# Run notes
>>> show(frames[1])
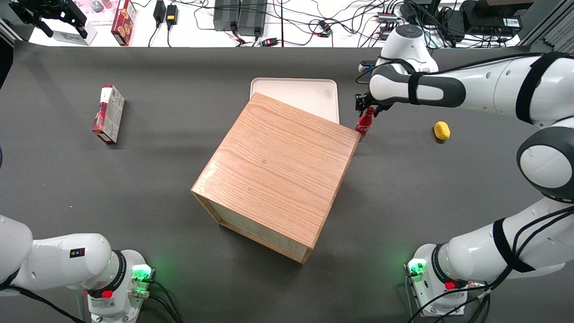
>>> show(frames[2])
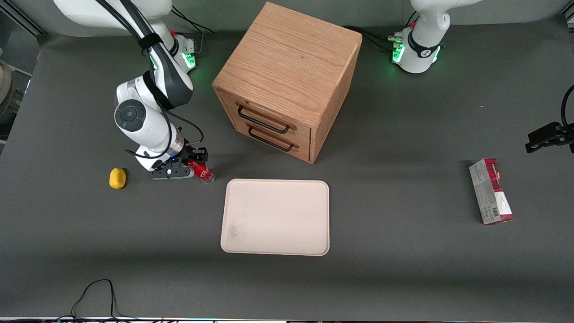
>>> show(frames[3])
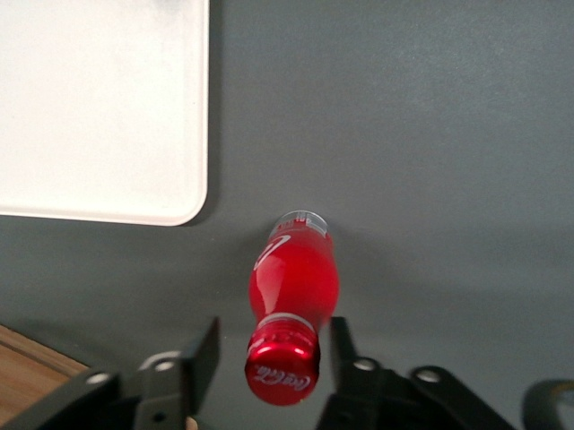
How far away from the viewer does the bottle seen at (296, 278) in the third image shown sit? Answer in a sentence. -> The depth of the bottle seen at (296, 278) in the third image shown is 0.171 metres.
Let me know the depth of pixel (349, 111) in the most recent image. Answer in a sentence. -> The distance between the lens and pixel (349, 111) in the most recent image is 0.281 metres.
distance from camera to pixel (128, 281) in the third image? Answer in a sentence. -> Measured from the camera, pixel (128, 281) in the third image is 0.311 metres away.
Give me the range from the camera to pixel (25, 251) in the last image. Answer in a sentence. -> From the lens, pixel (25, 251) in the last image is about 0.309 metres away.
